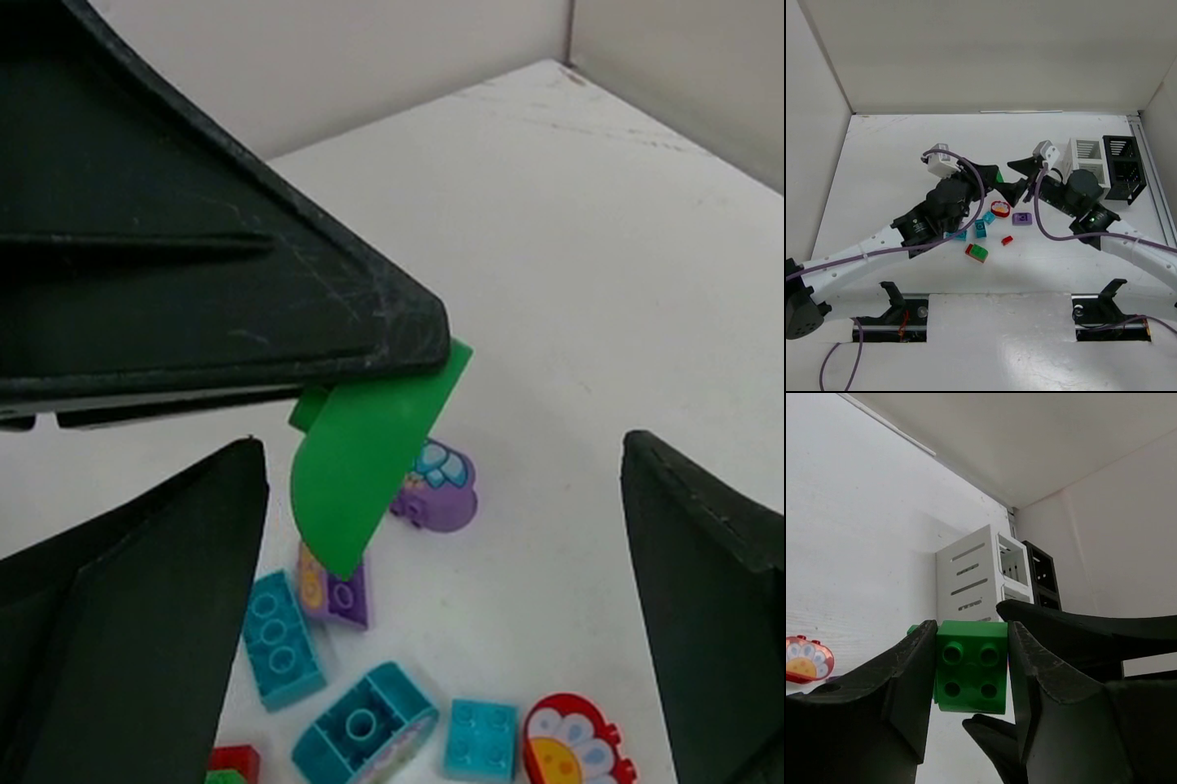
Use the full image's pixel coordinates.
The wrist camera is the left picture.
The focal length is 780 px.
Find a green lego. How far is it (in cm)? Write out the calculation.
Location: (360, 457)
Edge pixels: (295, 406), (414, 467)
Size in the image = √((414 - 295)² + (467 - 406)²) = 134 px
Actual size ≈ 2.4 cm
Distance = focal length × actual size / size in the image = 780 × 2.4 / 134 = 14.0 cm
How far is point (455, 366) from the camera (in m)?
0.140
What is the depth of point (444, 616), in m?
0.417
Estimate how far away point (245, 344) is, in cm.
12.7
